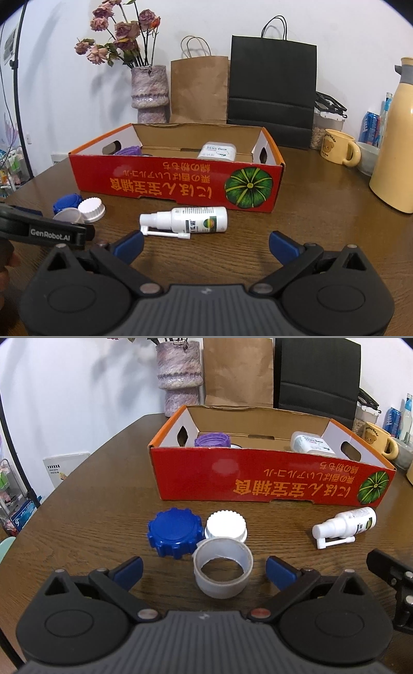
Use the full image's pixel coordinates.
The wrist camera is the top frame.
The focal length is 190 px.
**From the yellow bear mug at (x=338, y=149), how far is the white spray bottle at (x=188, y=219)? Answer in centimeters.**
45.7

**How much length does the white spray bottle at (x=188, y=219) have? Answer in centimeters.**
10.2

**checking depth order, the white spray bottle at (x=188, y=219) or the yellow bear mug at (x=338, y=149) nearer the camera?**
white spray bottle

